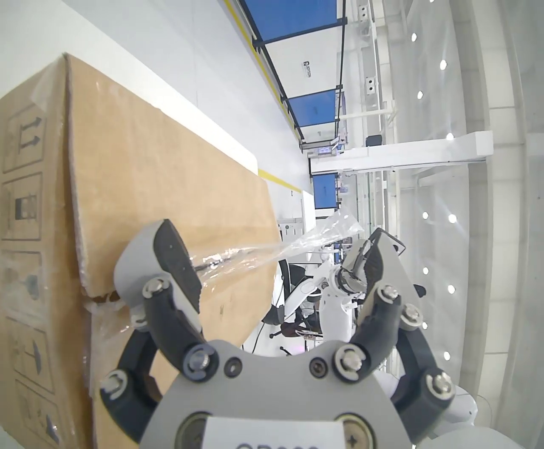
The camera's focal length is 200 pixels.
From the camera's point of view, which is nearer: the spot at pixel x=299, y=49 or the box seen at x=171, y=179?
That would be the box seen at x=171, y=179.

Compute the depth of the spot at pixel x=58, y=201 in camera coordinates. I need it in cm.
About 8.7 centimeters.

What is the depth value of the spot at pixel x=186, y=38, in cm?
Estimated at 130.3 centimeters.

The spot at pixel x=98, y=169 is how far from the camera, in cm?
9.8 centimeters or so.

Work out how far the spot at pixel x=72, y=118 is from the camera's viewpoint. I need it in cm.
It's 8.8 centimeters away.

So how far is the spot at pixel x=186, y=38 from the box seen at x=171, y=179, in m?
approx 1.773 meters

